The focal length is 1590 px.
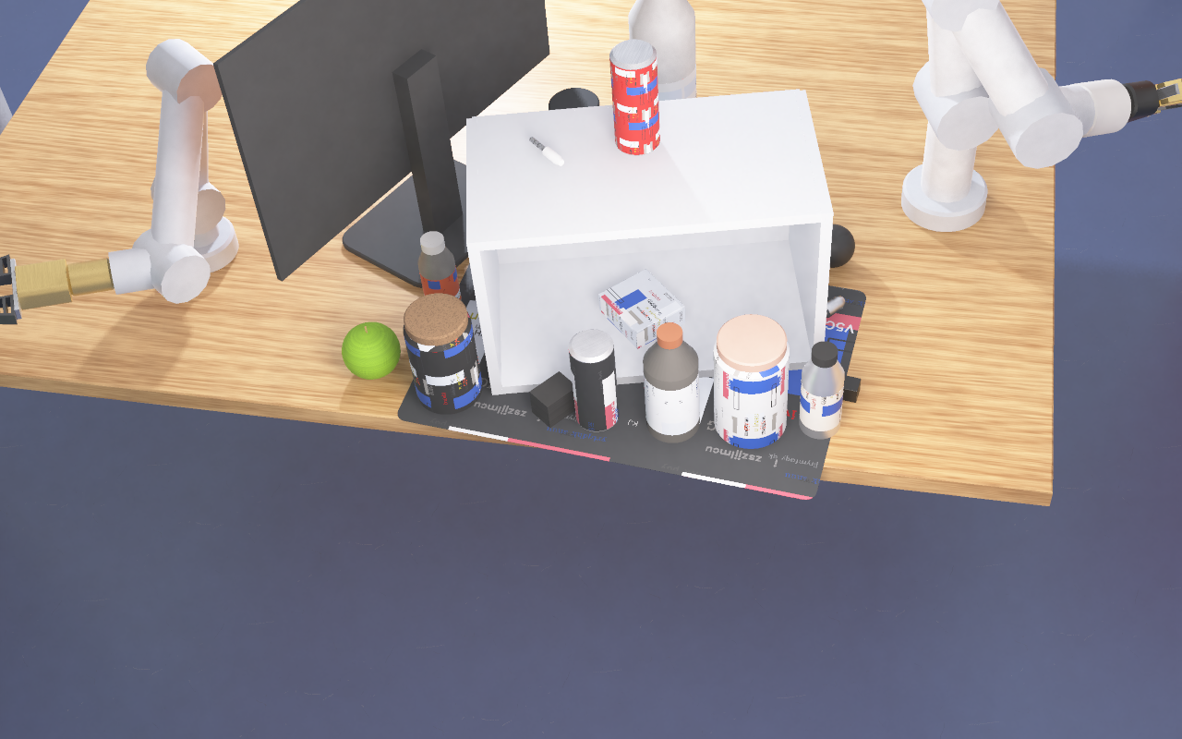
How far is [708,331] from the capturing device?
2.010 meters

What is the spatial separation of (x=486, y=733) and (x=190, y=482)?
762 mm

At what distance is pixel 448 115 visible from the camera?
2108mm

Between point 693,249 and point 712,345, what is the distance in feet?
0.567

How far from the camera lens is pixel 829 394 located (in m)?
1.840

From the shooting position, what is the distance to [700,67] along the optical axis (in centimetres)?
238.4

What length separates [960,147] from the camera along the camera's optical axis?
6.614 ft

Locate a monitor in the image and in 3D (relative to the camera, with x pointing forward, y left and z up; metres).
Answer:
(370, 119), at (1.979, 0.274, 0.311)

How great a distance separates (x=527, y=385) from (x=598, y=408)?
12.1 centimetres

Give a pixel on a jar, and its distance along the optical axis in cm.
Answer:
(442, 354), 187.4 cm

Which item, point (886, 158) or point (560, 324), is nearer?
point (560, 324)

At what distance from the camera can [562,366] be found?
1.986 m

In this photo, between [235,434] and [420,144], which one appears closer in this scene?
[420,144]

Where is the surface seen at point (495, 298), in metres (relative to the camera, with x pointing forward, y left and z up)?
(1.987, 0.120, 0.088)

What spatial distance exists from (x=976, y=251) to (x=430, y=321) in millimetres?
737

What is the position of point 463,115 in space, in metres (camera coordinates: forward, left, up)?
(2.136, 0.172, 0.341)

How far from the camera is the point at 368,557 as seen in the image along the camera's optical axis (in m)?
2.719

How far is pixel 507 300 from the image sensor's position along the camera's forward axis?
2068 mm

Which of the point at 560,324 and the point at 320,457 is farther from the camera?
the point at 320,457
